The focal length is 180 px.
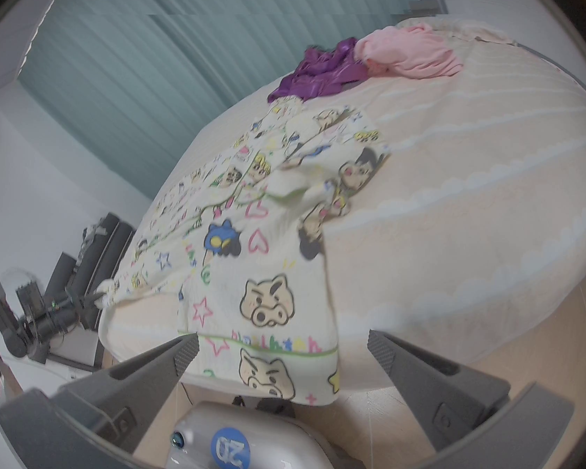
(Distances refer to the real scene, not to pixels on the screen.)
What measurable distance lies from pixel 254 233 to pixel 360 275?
0.096 meters

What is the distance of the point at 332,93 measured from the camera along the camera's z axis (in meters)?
0.345

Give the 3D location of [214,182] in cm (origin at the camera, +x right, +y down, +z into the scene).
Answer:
(-15.0, -10.2, 32.2)

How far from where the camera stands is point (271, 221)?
0.504 feet

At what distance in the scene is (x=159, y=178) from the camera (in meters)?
1.738

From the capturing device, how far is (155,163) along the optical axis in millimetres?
1586

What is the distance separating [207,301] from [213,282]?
19mm

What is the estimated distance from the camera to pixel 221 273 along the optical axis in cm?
15.8

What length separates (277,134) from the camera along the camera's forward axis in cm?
30.8

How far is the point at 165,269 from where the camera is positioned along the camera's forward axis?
0.701ft

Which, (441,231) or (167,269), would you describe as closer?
(441,231)

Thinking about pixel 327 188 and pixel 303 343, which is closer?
pixel 303 343

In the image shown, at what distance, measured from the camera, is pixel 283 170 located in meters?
0.147

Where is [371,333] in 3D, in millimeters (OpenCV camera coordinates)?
(46, 56, 91)

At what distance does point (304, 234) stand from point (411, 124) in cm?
19.4

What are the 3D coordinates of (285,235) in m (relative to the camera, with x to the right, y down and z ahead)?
(-0.006, 0.001, 0.150)

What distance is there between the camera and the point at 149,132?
132.4cm

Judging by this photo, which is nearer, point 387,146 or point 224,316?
point 224,316

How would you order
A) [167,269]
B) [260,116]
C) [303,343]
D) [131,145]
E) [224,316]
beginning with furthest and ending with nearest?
[131,145], [260,116], [167,269], [224,316], [303,343]

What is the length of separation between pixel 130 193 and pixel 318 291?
2567mm

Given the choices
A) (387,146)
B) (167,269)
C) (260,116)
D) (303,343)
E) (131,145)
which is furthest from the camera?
(131,145)

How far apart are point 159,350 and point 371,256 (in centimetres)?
13.3

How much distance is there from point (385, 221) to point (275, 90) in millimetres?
608
